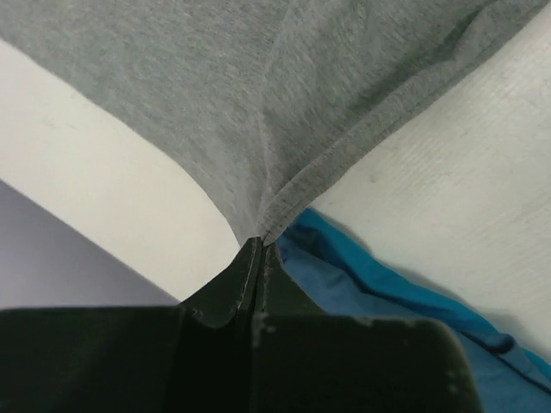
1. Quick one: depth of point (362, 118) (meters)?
Around 0.173 m
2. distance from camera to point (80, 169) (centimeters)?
Around 27.7 cm
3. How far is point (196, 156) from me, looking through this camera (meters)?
Around 0.232 m
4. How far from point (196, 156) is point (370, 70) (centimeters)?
Around 12.5 cm
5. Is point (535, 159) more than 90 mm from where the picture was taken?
Yes
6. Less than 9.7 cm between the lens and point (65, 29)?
No
